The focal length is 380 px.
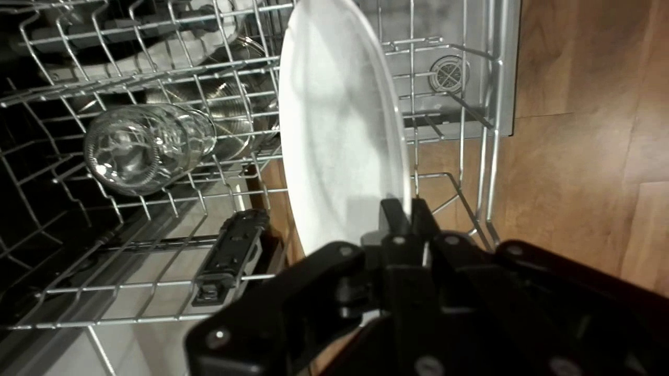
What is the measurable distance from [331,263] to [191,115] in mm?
377

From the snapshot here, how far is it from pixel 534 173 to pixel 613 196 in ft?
0.761

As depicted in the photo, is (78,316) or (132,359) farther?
(132,359)

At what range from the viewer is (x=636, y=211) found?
3.589 feet

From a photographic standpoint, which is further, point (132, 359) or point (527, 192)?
point (527, 192)

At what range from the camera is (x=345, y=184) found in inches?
9.01

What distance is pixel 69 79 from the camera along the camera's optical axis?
457 mm

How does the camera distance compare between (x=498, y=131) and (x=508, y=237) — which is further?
(x=508, y=237)

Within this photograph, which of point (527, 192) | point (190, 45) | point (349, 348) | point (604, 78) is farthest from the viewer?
point (527, 192)

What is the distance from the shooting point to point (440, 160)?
1.061 m

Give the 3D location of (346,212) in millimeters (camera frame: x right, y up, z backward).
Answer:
(6, -14, -229)

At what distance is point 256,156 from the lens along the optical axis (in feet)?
1.537

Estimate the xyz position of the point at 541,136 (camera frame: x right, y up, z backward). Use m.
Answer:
(0.550, 0.142, -1.031)

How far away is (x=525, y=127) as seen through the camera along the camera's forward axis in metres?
1.026

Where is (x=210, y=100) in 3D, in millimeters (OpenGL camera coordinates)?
(-151, 105, -456)

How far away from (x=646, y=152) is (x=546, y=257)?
1.187m

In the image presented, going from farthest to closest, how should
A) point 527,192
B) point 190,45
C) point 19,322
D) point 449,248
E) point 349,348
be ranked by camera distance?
point 527,192
point 190,45
point 19,322
point 449,248
point 349,348

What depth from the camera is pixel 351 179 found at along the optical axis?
221 mm

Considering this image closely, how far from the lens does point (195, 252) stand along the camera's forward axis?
1.654 feet

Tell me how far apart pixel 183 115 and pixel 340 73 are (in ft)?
0.777

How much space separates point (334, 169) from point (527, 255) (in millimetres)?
139

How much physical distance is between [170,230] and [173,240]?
0.031m

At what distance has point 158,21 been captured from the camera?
0.402 metres
